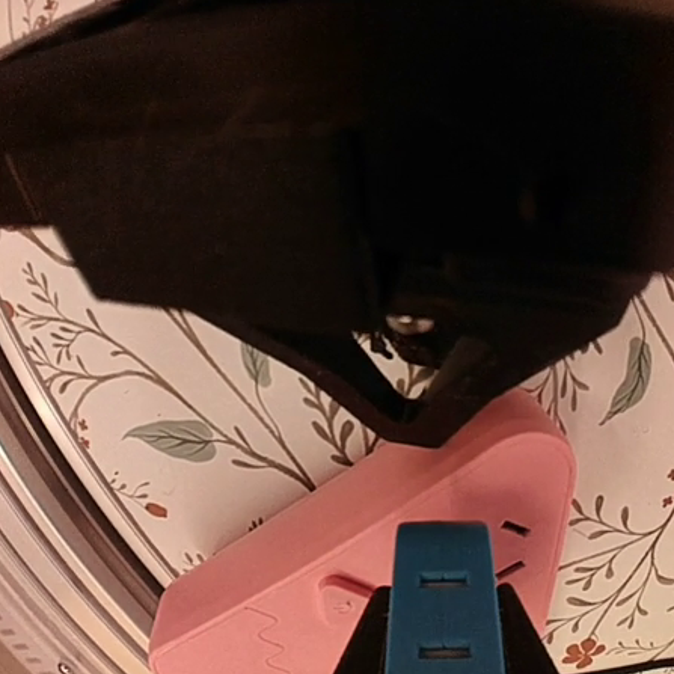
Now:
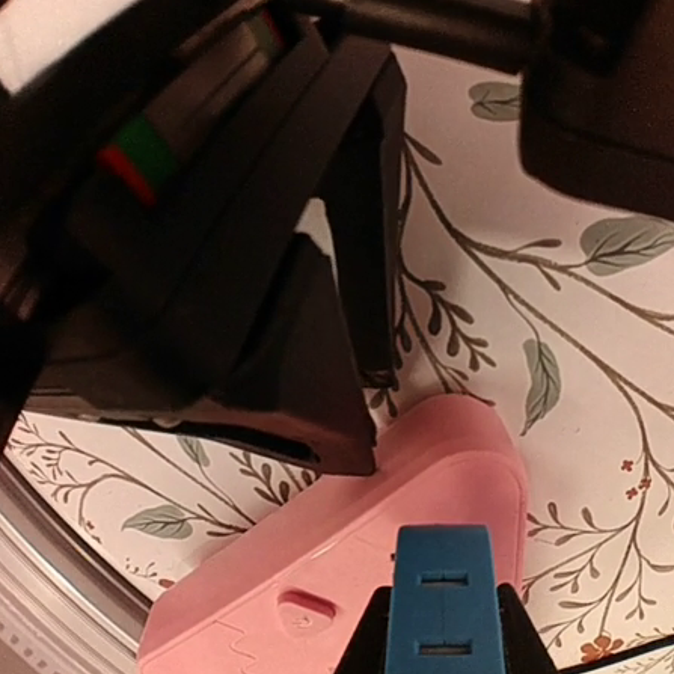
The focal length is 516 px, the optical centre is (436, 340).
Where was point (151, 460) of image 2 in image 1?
[197, 366]
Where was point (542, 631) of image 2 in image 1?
[544, 625]
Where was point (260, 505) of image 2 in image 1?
[311, 443]
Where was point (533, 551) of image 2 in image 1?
[568, 540]
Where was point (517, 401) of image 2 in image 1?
[608, 391]
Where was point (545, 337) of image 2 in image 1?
[649, 338]
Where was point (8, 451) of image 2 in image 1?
[7, 318]
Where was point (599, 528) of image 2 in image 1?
[630, 529]
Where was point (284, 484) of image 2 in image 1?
[348, 424]
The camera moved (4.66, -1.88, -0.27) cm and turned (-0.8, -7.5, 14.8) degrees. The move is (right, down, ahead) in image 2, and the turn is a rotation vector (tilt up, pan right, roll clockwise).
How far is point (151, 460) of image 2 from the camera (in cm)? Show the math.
Same point in image 1: (197, 366)
Lens distortion: too large to triangulate
Depth ≈ 14.8 cm
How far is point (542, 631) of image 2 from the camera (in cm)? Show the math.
Same point in image 1: (544, 625)
Lens distortion: too large to triangulate
Depth ≈ 16.3 cm
